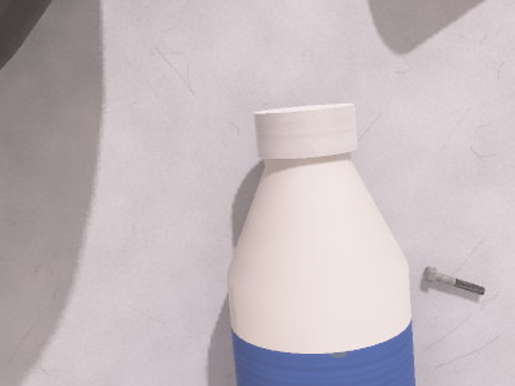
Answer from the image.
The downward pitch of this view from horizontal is 80°.
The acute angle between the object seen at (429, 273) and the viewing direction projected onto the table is 68°.
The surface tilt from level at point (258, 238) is 56°.
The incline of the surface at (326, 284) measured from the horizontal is 25°.
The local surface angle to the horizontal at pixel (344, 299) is 10°.
